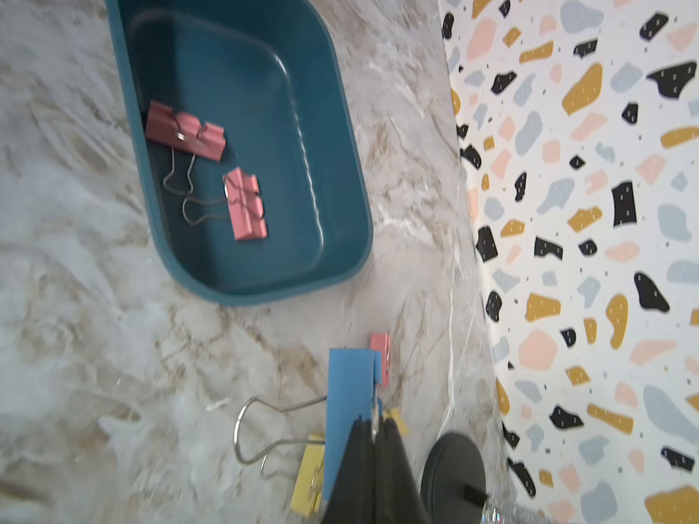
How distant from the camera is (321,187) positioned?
1.043ft

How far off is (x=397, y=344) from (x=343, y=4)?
16.16 inches

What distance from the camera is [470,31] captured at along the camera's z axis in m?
0.544

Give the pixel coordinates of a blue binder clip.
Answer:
(349,401)

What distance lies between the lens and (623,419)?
0.374 m

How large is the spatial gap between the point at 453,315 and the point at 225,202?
1.072ft

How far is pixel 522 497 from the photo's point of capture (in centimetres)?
47.4

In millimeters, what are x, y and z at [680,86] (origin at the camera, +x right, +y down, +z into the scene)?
(391, -194, 330)

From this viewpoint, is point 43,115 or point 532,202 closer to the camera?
point 43,115

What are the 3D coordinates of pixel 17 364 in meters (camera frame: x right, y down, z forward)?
(-0.184, 0.053, 0.190)

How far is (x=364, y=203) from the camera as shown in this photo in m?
0.279

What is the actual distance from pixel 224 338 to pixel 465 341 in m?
0.333

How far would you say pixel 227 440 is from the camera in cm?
24.4

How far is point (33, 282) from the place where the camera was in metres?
0.199

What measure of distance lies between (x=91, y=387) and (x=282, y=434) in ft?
0.444

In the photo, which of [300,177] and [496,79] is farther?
[496,79]

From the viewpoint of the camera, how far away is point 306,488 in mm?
259

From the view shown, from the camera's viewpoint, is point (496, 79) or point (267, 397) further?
point (496, 79)
